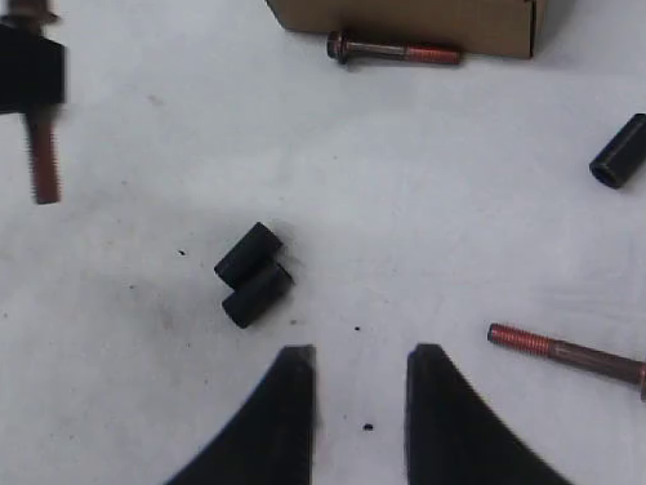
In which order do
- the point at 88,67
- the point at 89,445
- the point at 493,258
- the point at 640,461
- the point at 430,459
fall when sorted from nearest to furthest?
the point at 430,459
the point at 640,461
the point at 493,258
the point at 89,445
the point at 88,67

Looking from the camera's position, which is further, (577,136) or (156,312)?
(156,312)

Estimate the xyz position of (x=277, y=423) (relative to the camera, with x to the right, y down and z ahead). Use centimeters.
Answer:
(-0.6, 2.3, 8.4)

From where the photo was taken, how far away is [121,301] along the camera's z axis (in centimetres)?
34.4

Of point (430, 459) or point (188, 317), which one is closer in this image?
point (430, 459)

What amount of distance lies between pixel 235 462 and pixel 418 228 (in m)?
0.239

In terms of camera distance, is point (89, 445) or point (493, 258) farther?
point (89, 445)

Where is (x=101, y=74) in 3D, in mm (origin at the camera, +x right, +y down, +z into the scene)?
(-136, -104, 390)

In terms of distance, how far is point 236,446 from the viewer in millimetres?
80

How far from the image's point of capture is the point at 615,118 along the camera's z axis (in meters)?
0.292

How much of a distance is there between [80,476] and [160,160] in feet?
0.544

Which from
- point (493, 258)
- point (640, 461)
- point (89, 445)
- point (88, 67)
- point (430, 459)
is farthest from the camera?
point (88, 67)

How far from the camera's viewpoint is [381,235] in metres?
0.311

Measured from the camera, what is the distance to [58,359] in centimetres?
34.6

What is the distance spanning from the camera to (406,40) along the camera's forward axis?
0.332 metres

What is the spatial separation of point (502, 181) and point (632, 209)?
2.31 inches

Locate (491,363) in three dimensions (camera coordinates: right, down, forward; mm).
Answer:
(75, 53, 279)

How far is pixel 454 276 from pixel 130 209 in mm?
183

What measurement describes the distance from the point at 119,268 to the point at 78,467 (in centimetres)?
9.9

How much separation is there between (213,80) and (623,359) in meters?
0.258

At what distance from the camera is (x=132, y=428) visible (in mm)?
323

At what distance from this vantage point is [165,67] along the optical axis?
0.377 m

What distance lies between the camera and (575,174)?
29.0cm
